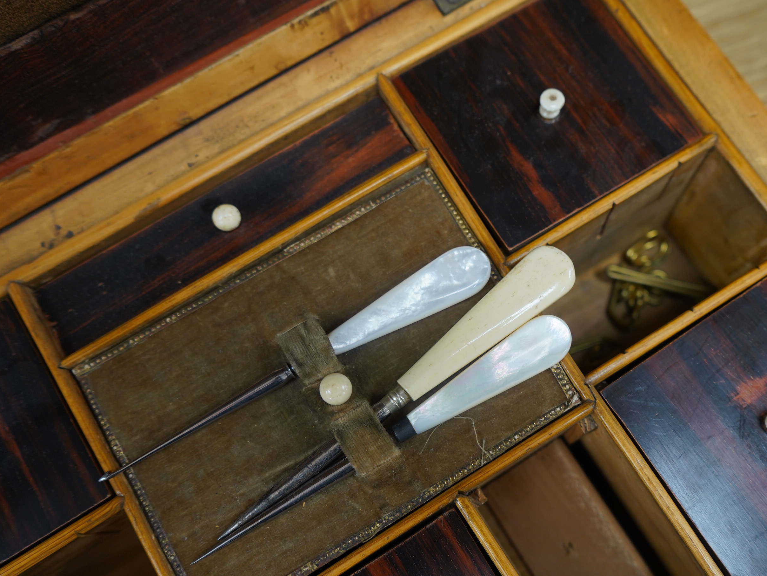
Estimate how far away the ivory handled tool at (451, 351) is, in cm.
24.4
